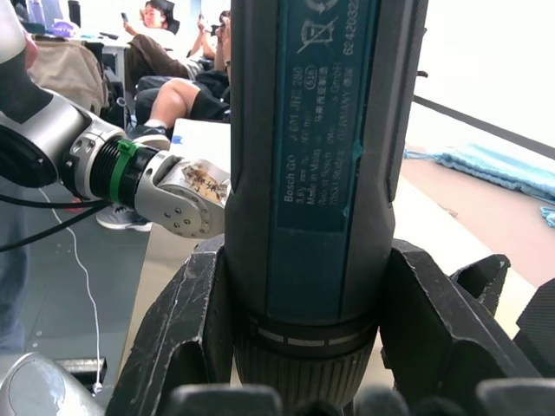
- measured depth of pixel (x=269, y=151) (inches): 2.4
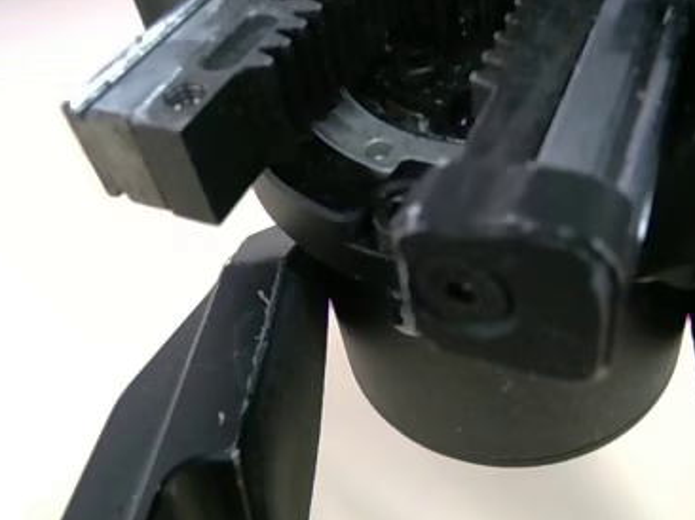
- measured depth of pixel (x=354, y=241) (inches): 2.6
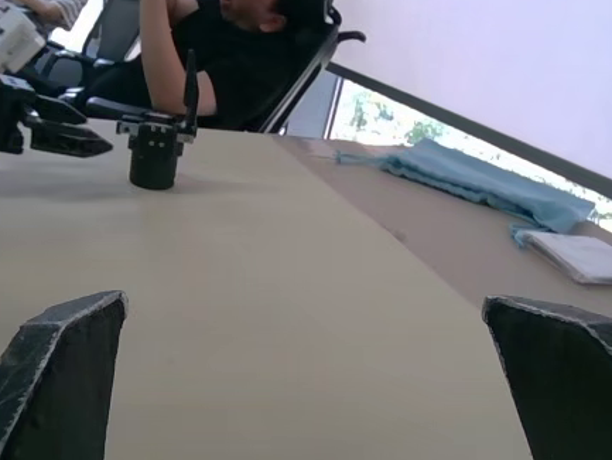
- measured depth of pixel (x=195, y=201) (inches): 21.8
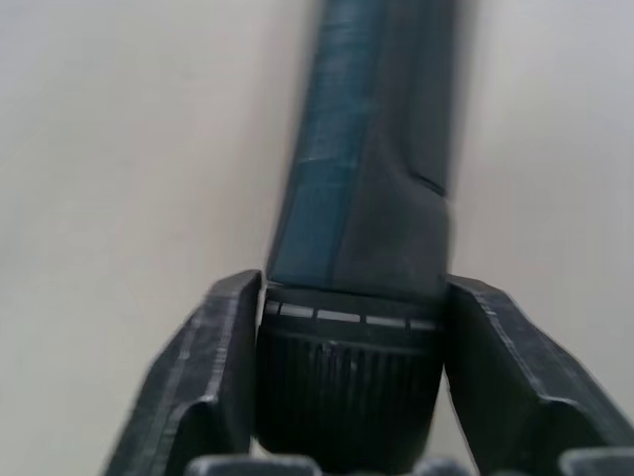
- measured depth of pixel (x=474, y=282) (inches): 3.3
